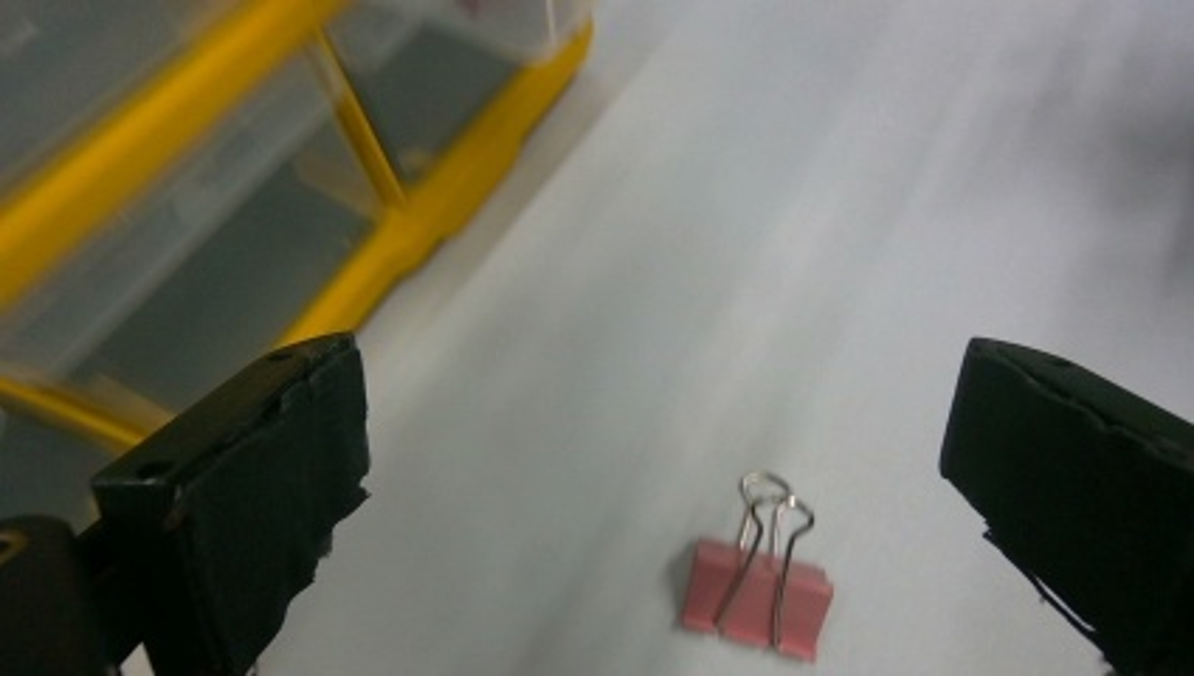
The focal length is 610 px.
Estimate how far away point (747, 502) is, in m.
0.21
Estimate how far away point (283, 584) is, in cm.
6.8
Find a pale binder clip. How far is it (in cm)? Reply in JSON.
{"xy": [761, 595], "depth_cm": 18.5}
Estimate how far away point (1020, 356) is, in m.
0.08
